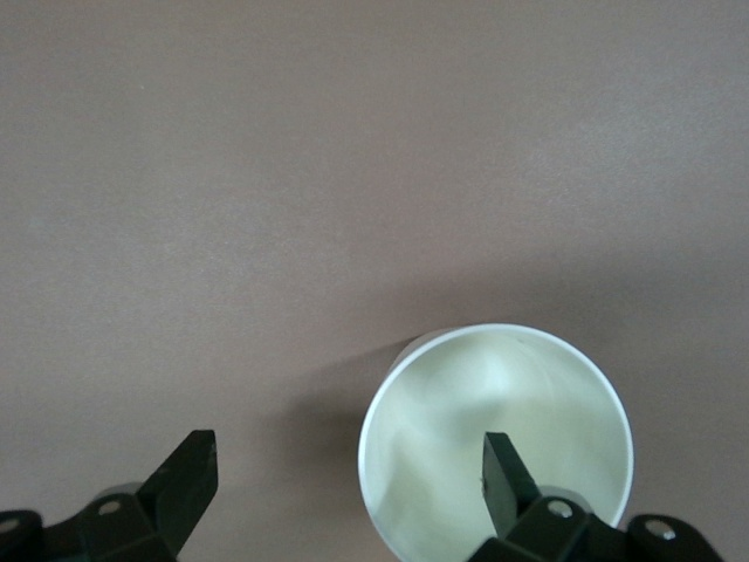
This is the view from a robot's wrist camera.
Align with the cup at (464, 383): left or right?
Right.

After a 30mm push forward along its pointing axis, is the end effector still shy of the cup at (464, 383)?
Yes.

